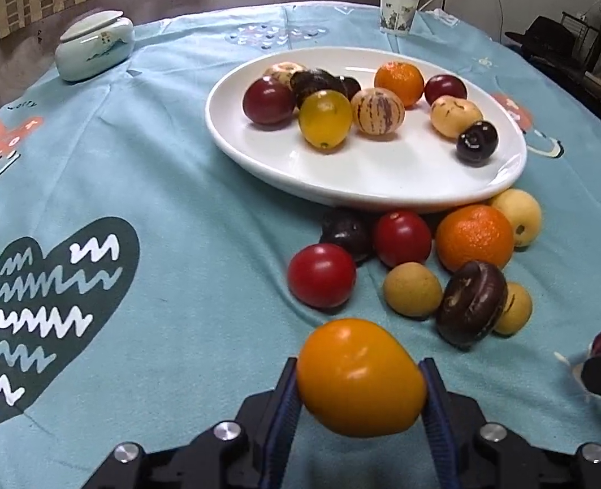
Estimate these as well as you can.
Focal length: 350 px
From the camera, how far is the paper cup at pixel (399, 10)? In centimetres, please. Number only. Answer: 47.7
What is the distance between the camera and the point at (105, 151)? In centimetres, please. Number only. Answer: 26.7
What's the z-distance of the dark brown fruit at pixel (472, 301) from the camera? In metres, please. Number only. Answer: 0.133
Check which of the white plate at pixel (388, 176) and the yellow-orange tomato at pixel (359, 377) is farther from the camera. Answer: white plate
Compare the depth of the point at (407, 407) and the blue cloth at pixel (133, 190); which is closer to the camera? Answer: point at (407, 407)
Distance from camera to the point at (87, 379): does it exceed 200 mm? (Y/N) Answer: N
